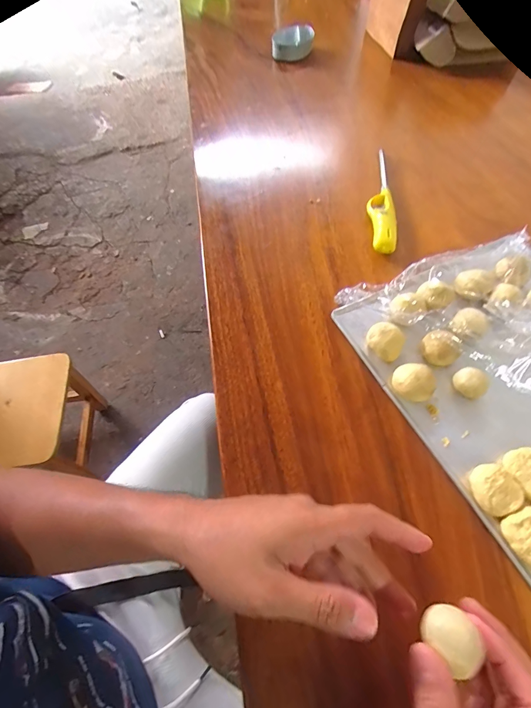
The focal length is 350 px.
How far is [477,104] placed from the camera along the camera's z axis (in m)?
0.899

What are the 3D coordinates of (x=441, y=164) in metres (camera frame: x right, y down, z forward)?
(0.325, -0.351, 0.646)

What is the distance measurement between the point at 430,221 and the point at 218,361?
1.355 ft

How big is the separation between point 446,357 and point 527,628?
260 millimetres

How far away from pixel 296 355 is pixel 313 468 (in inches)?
5.53

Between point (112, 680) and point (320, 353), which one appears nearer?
point (112, 680)

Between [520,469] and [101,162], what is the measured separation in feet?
8.476

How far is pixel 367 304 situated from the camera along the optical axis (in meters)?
0.478

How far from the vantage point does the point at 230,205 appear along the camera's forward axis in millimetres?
605

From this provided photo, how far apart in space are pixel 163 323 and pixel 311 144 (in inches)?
38.47

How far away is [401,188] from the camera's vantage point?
1.990 feet

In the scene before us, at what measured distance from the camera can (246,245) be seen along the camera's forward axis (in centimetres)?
54.7

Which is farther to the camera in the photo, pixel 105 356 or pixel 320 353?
pixel 105 356

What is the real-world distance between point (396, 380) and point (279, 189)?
40.6 cm

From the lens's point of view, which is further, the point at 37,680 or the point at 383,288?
the point at 383,288

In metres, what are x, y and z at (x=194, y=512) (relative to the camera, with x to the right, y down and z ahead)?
(-0.051, 0.114, 0.252)

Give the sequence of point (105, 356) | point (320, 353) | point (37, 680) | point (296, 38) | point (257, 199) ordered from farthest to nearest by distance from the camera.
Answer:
point (105, 356), point (296, 38), point (257, 199), point (320, 353), point (37, 680)

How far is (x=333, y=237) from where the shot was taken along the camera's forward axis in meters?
0.558

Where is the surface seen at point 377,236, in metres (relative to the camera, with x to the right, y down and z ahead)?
(0.170, -0.179, 0.533)

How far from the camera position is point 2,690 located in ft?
0.717

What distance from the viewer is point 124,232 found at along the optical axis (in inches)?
75.78

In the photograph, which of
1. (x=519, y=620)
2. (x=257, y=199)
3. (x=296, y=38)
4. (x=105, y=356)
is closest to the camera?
(x=519, y=620)

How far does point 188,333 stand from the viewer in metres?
1.444
